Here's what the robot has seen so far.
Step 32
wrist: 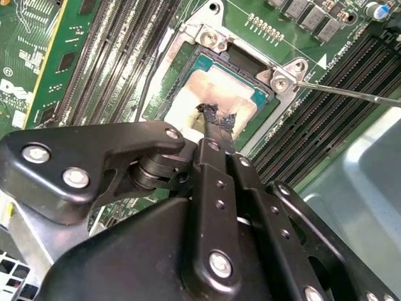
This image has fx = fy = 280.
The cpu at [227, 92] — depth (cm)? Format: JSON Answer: {"estimate_cm": 15.5}
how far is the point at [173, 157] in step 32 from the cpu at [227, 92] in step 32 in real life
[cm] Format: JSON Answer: {"estimate_cm": 6.3}
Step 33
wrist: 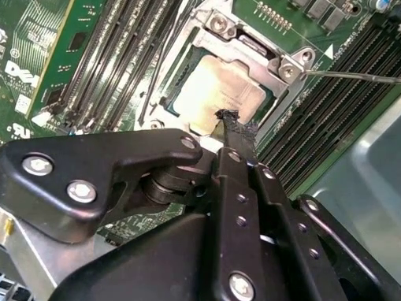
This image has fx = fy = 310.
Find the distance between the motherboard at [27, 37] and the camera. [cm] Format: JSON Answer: {"estimate_cm": 17.3}
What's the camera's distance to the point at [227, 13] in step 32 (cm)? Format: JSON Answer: {"estimate_cm": 14.0}
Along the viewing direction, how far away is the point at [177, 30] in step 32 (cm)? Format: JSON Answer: {"estimate_cm": 14.3}
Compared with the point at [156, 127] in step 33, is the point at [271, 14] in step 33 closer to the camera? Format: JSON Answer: {"estimate": true}
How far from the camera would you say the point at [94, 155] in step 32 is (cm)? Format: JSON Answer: {"estimate_cm": 7.9}
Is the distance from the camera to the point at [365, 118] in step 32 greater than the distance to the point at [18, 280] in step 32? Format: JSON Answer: {"estimate": false}
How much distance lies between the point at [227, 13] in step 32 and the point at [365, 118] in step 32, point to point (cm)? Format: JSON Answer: {"estimate_cm": 10.2}
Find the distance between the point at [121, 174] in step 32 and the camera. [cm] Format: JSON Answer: {"estimate_cm": 10.1}
